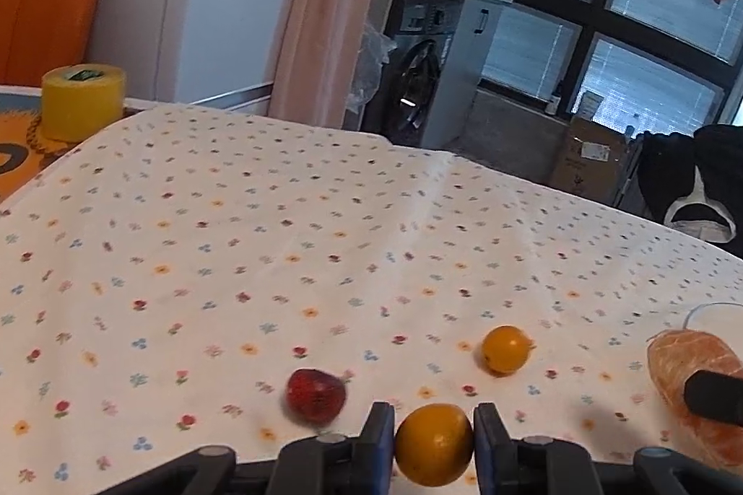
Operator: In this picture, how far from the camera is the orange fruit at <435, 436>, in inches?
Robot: 5.2
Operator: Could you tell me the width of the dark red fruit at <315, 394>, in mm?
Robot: 24
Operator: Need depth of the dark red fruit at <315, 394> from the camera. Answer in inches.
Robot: 8.2
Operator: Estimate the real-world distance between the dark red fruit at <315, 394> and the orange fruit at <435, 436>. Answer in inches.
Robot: 3.6
